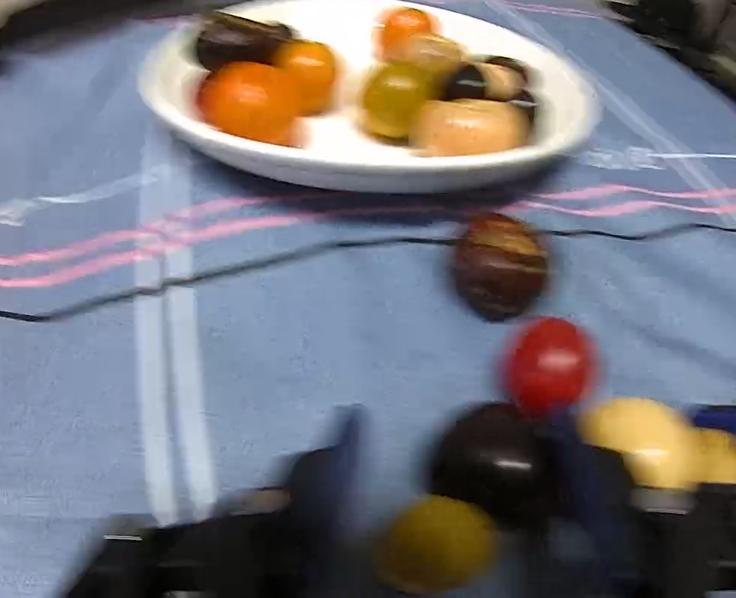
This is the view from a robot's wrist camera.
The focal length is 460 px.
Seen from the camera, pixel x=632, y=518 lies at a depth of 2.6 inches.
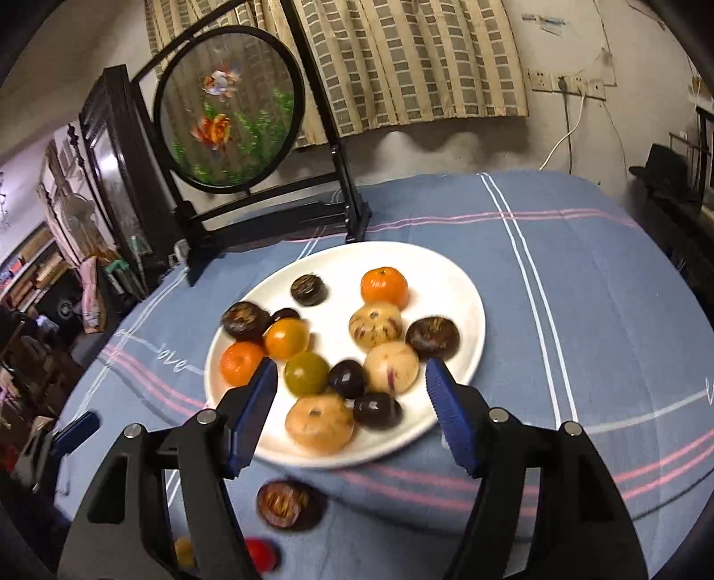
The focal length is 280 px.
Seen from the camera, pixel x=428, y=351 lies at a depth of 7.6 inches.
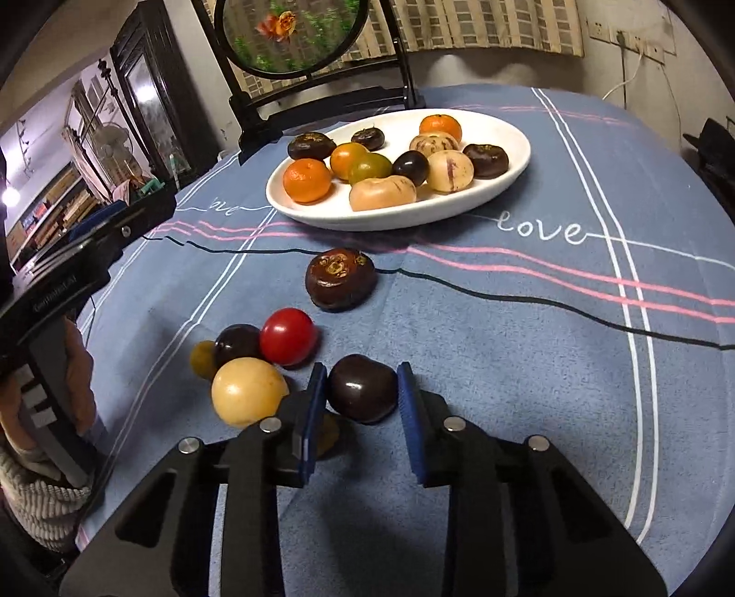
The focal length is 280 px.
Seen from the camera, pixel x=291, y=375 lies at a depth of 5.8 inches.
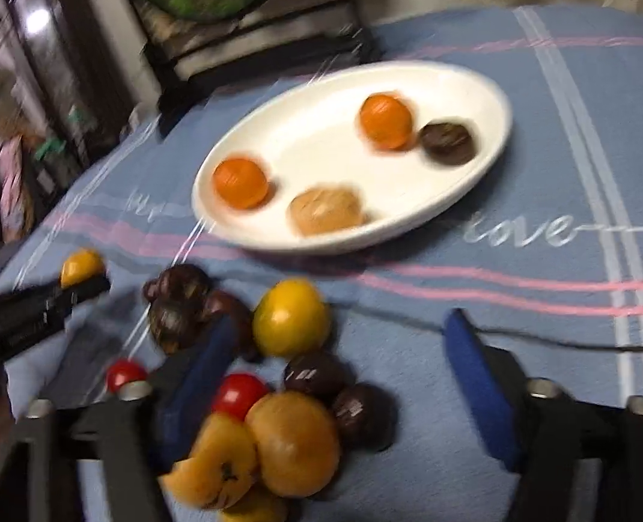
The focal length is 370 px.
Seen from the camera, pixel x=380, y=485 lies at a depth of 5.2 inches.
